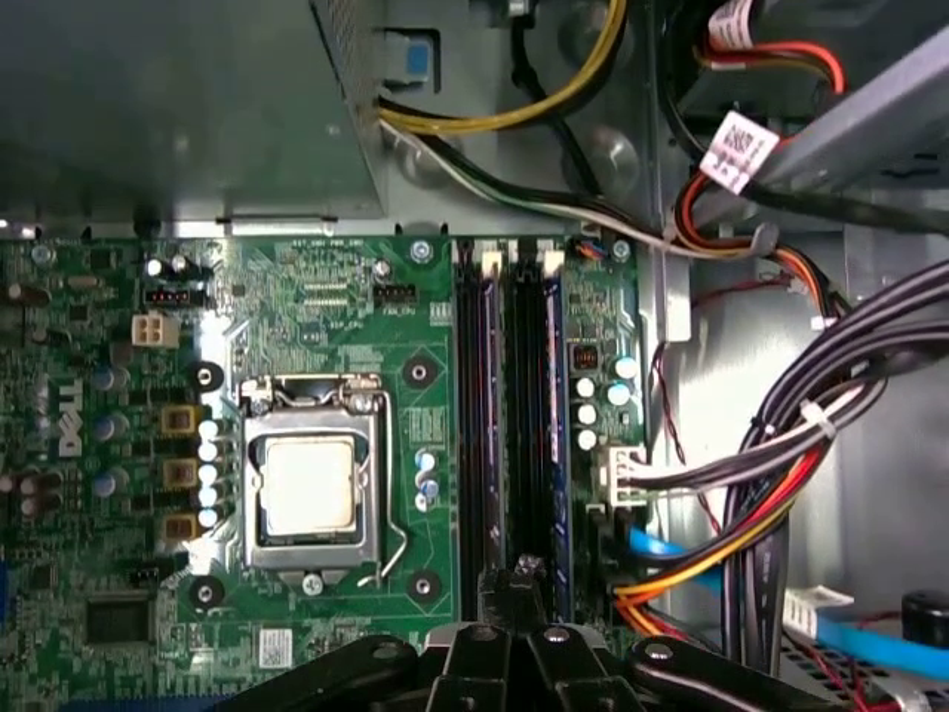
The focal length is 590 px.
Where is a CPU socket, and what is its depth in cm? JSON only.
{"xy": [318, 430], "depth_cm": 20.3}
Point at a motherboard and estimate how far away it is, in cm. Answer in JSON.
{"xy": [278, 444], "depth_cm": 20.1}
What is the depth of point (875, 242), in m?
0.175
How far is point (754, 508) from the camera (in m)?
0.163
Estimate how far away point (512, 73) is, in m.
0.228
